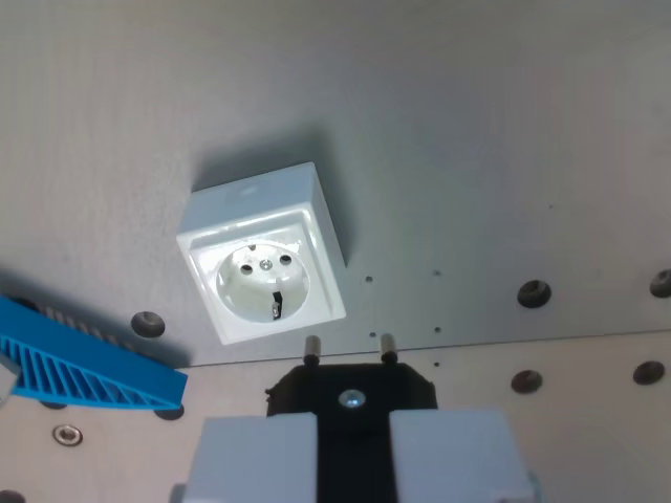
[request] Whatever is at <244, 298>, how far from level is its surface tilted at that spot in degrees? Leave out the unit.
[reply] 67
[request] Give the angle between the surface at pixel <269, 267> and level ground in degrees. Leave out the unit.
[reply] 8
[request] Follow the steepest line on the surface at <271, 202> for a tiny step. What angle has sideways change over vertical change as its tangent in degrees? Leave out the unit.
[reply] 4
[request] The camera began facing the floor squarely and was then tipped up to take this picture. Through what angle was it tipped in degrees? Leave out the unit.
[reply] 29
